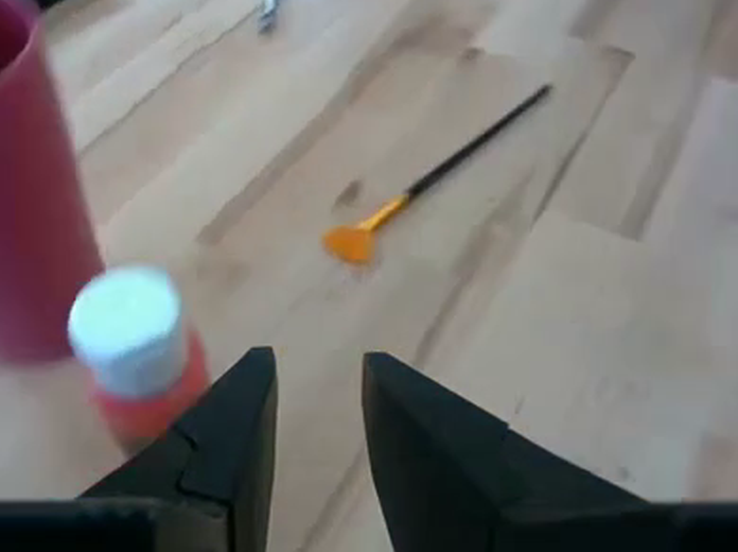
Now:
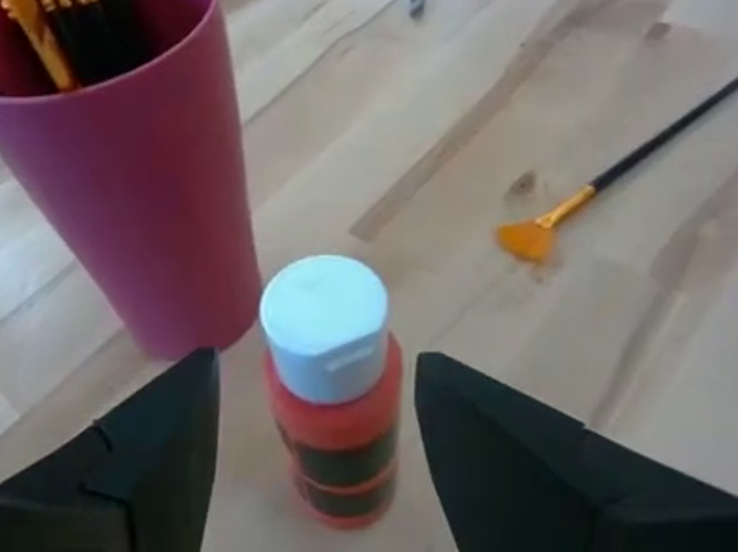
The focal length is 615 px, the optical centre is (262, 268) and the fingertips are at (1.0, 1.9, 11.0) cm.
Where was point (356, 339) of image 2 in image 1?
[150, 342]
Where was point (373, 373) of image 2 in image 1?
[174, 370]
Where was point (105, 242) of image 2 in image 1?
out of view
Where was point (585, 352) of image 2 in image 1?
[393, 339]
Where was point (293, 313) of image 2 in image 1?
[99, 321]
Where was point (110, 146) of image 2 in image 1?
out of view
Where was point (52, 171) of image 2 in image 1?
out of view
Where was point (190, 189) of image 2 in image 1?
[21, 212]
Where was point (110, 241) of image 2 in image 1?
out of view
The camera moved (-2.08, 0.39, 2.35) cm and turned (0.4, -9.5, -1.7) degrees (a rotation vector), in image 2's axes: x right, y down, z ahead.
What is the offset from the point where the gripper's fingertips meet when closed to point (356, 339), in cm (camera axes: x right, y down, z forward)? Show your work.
Match in image 1: (150, 342)
Lens distortion: small
Without the rotation = (150, 342) rotated by (-0.4, 9.5, 1.7) degrees = (251, 343)
Parallax in x = 251 - 356 = -105 px
Pixels from centre = 251 - 262 = -11 px
Depth = (focal length * move right - pixels from centre * move ahead) / parallax = (615 * (-2.08) - (-11) * 2.35) / (-105) = (-1279.2 - (-25.85)) / (-105) = -1253.35 / (-105) = 11.9 cm
Right of the camera = (x - centre x) * depth / focal length = (356 - 262) * 11.9 / 615 = 1.8 cm
Down from the camera = (y - centre y) * depth / focal length = (339 - 268) * 11.9 / 615 = 1.4 cm
Offset = (right, down, depth) - fingertips = (1.8, 1.4, 11.9) - (1.0, 1.9, 11.0) = (0.8, -0.5, 0.9) cm
Between the fingers? maybe
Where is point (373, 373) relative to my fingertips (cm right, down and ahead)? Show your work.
Match in image 1: (174, 370)
Lens distortion: small
Without the rotation = (174, 370) rotated by (-0.4, 9.5, 1.7) degrees = (273, 372)
Parallax in x = 273 - 373 = -100 px
Pixels from centre = 273 - 262 = 11 px
Depth = (focal length * move right - pixels from centre * move ahead) / parallax = (615 * (-2.08) - 11 * 2.35) / (-100) = (-1279.2 - 25.85) / (-100) = -1305.05 / (-100) = 13.1 cm
Right of the camera = (x - centre x) * depth / focal length = (373 - 262) * 13.1 / 615 = 2.4 cm
Down from the camera = (y - centre y) * depth / focal length = (373 - 268) * 13.1 / 615 = 2.2 cm
Offset = (right, down, depth) - fingertips = (2.4, 2.2, 13.1) - (1.0, 1.9, 11.0) = (1.4, 0.3, 2.1) cm
Between the fingers? no
